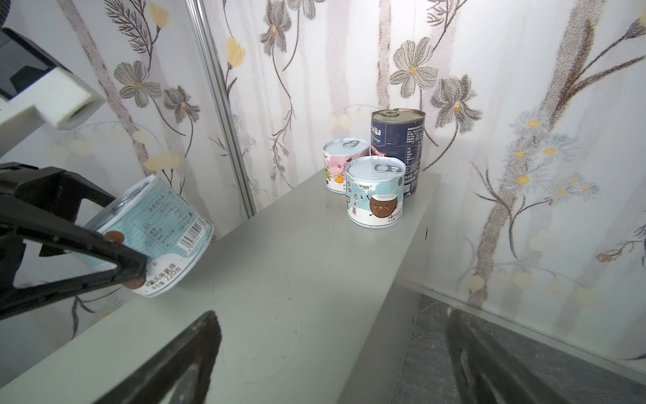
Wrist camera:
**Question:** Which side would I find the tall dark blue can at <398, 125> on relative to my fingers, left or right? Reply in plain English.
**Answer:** The side of the gripper that the tall dark blue can at <398, 125> is on is the right.

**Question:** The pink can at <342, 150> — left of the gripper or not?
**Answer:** No

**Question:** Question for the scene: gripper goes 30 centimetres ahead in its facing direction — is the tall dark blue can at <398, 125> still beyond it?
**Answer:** No

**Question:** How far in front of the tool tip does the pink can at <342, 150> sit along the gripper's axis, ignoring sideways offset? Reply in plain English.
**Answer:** The gripper's remaining advance to be level with the pink can at <342, 150> is 0.280 metres.

